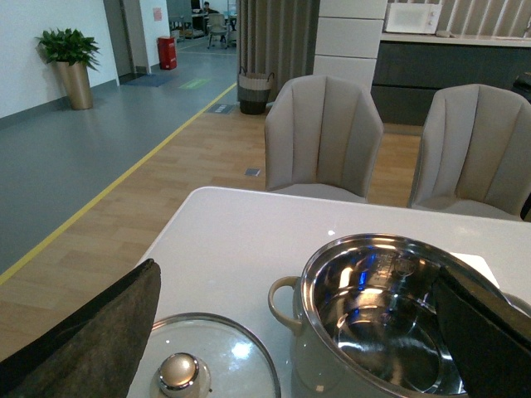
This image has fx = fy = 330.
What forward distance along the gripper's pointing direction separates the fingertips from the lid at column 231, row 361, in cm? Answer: 20.6cm
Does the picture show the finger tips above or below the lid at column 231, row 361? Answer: above
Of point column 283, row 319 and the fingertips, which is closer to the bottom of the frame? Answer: point column 283, row 319
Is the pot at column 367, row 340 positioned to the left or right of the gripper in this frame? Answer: right
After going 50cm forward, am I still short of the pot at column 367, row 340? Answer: no
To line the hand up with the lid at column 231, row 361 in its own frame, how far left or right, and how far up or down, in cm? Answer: 5.5cm to the left, 34.3cm down
